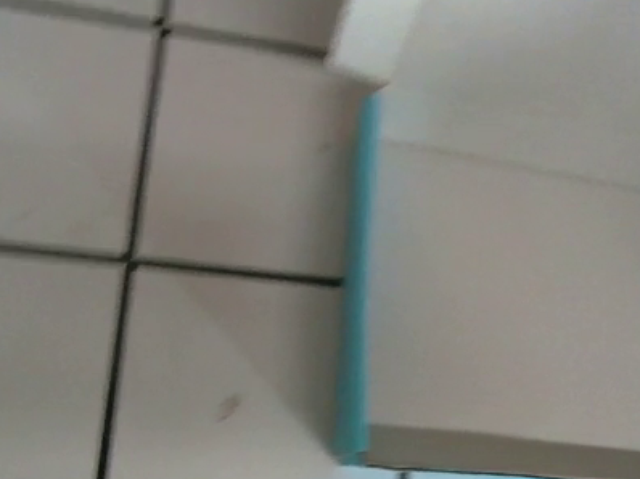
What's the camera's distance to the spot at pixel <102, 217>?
23 cm
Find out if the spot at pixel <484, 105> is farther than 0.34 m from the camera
nope
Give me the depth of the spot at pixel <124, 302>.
22 cm
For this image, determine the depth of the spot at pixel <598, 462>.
23 cm
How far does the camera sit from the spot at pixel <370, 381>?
22 cm
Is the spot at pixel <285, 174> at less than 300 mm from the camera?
yep
